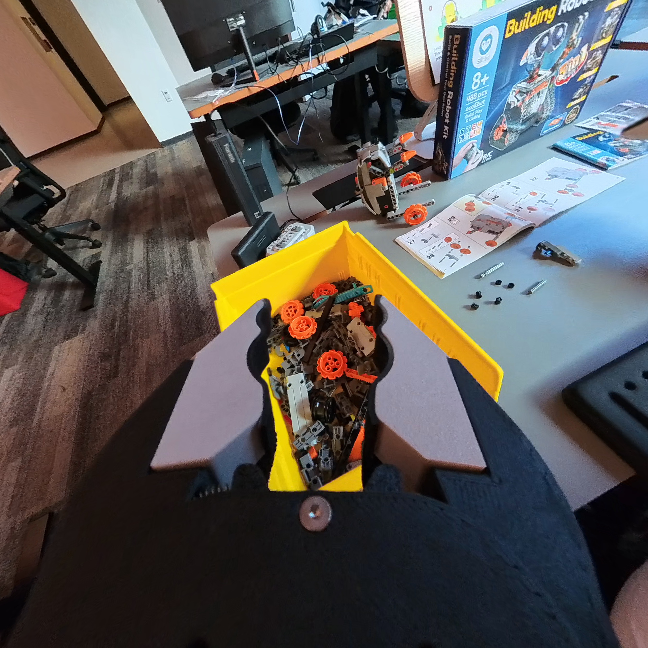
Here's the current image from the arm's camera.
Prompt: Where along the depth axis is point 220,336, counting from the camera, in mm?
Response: Somewhere near 103 millimeters.

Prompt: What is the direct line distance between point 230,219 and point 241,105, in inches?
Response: approx 44.6 inches

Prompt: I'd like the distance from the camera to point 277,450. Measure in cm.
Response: Point 277,450 sits about 26.1 centimeters away.

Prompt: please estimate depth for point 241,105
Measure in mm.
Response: Somewhere near 1394 millimeters.

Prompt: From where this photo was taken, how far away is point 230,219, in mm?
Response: It's 680 millimeters away.

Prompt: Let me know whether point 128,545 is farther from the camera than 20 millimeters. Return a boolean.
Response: True

